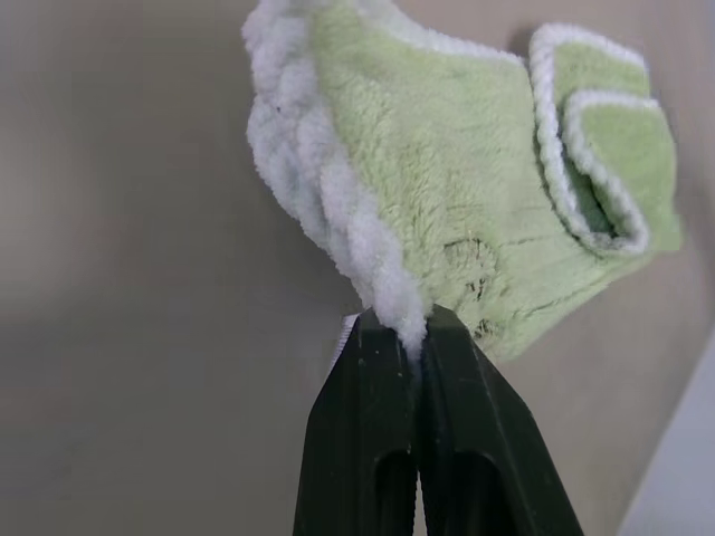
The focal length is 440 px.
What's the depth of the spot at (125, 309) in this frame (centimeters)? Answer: 9.5 centimeters
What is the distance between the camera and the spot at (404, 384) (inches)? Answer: 2.6 inches
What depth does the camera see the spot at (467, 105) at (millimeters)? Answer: 136 millimeters
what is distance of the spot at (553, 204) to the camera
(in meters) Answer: 0.163 meters
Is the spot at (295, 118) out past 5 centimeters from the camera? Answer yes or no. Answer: yes
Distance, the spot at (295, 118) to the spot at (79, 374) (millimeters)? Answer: 68 millimeters
